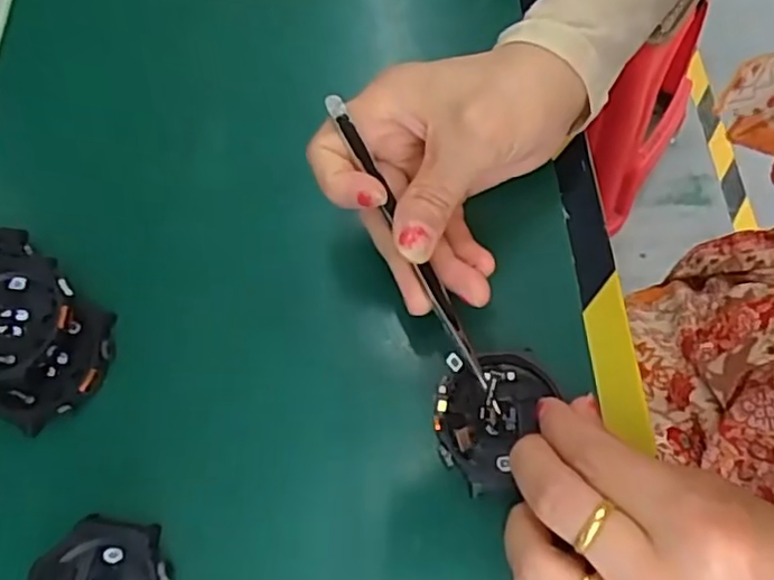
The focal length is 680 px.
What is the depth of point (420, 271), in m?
0.255
